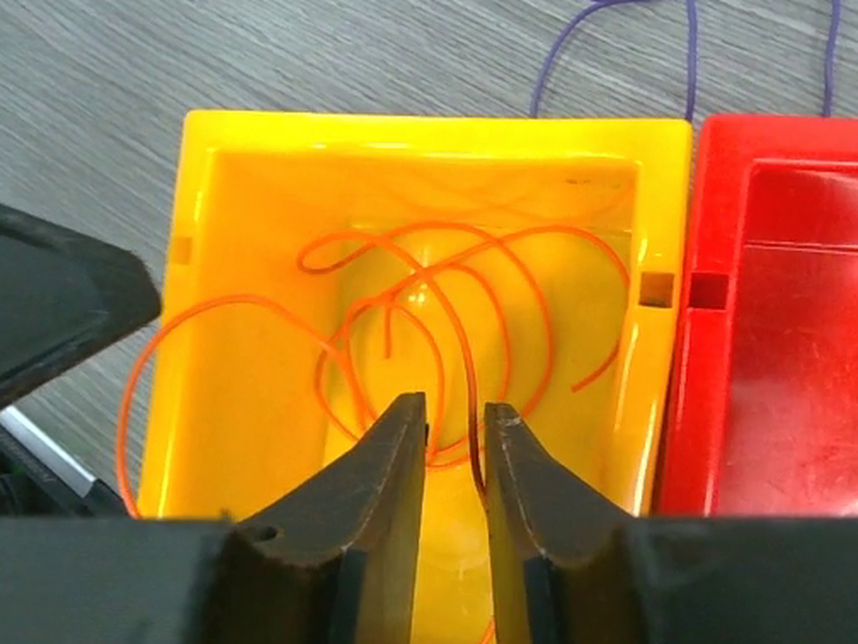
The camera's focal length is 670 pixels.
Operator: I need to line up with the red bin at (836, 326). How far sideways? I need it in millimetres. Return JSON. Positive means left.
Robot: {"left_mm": -108}
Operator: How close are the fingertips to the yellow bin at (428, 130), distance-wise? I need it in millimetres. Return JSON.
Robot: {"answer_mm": 64}
